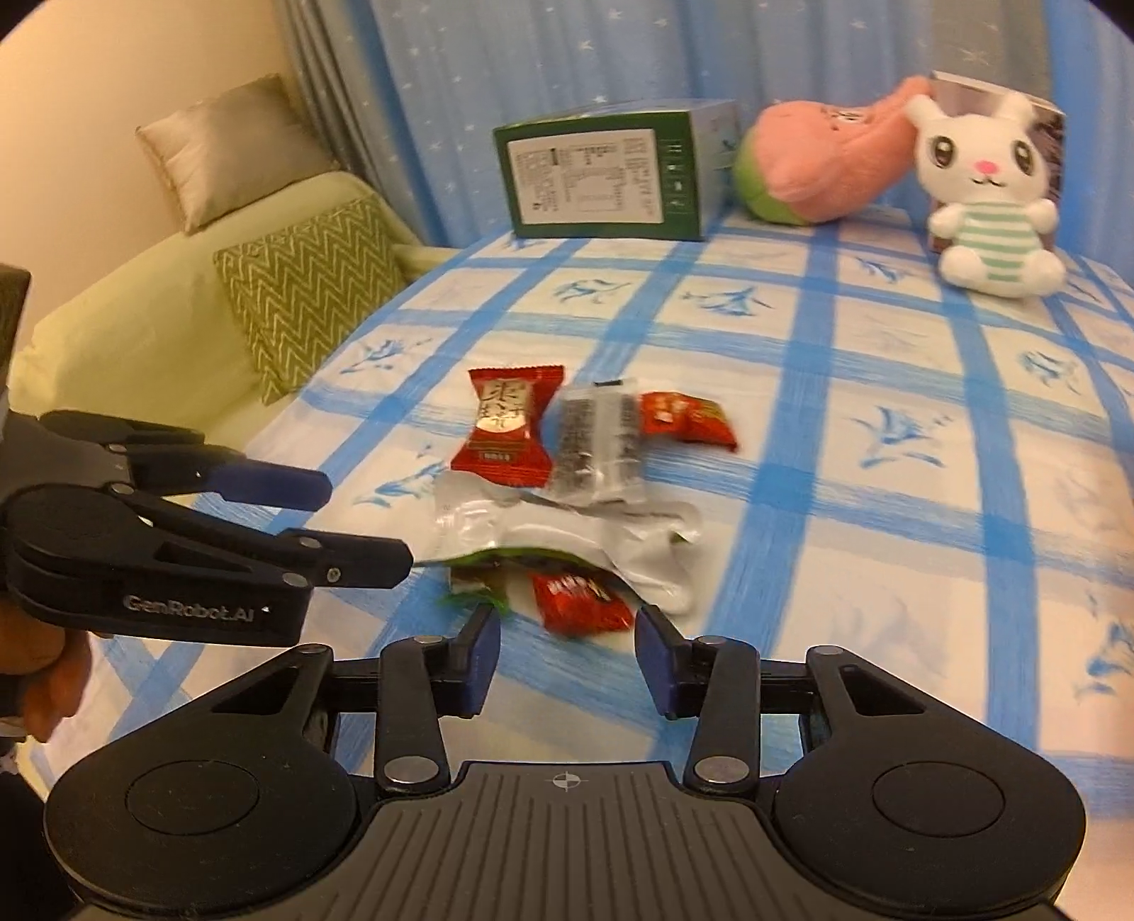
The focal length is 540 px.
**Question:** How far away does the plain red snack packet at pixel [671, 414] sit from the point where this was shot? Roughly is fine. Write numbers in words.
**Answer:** twenty-five centimetres

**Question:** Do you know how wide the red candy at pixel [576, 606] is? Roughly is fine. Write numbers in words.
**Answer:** two centimetres

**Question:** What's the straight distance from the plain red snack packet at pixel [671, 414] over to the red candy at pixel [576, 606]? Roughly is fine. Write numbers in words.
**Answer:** eleven centimetres

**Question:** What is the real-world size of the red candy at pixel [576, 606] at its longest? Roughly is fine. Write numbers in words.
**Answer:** three centimetres

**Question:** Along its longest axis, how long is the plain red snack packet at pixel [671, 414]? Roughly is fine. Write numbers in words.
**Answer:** four centimetres

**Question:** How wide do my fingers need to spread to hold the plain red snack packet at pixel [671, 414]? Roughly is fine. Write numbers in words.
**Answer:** two centimetres

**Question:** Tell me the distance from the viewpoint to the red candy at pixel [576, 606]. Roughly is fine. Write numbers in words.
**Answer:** nineteen centimetres

